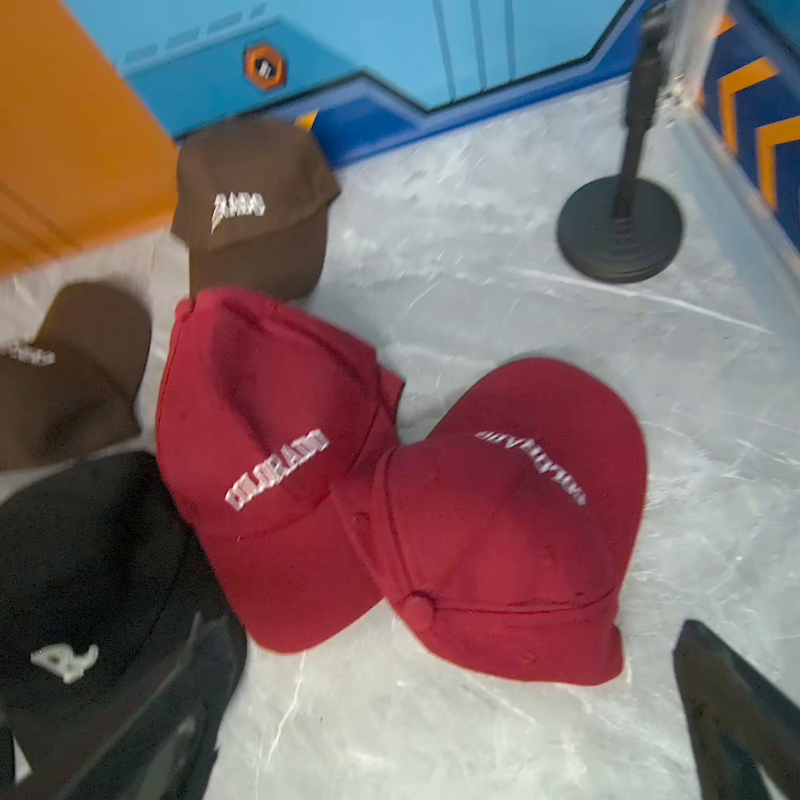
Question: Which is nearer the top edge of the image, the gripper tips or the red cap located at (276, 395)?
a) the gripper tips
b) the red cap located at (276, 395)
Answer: b

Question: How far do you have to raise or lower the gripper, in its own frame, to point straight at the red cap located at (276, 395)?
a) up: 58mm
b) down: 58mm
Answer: b

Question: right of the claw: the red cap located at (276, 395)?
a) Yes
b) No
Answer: b

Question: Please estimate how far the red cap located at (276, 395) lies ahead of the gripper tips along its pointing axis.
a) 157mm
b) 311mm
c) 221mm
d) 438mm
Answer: c

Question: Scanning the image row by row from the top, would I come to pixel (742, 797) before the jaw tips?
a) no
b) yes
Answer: a

